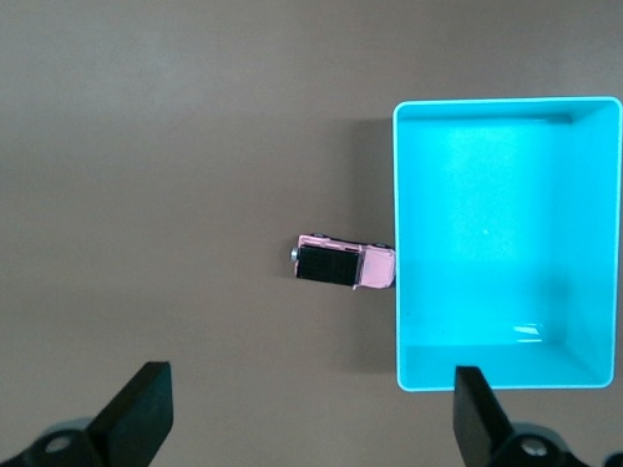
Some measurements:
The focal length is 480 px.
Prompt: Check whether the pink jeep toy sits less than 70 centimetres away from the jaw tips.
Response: Yep.

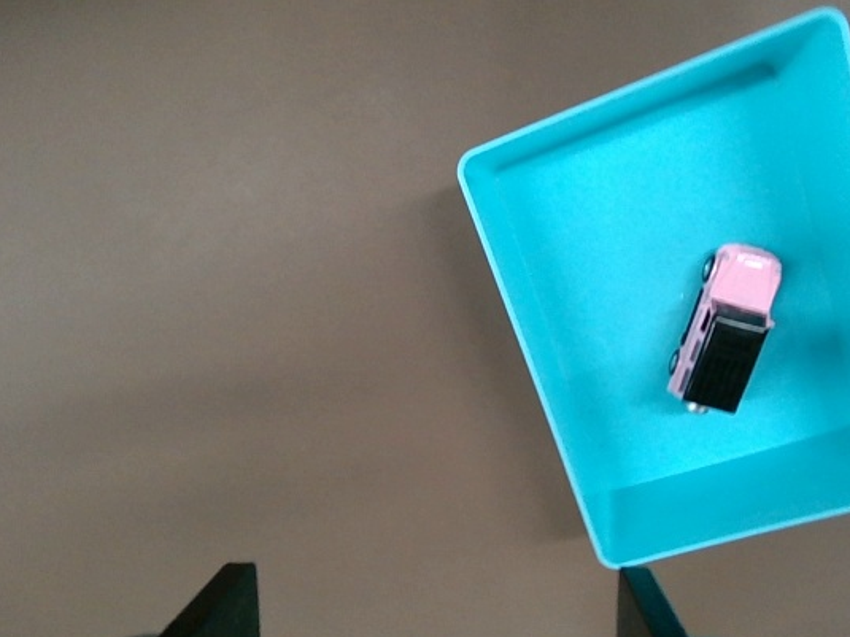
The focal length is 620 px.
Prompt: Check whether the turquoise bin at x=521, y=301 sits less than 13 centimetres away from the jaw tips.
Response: Nope.

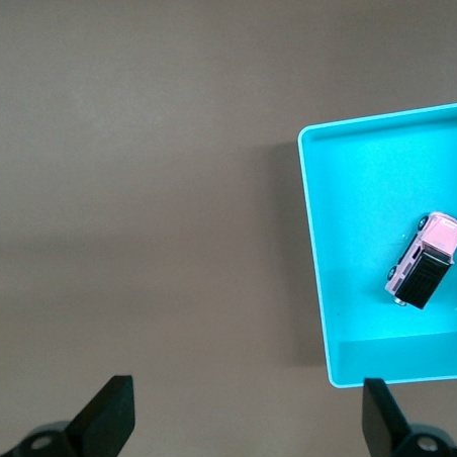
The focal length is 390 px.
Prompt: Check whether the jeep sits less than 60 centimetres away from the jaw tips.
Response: Yep.

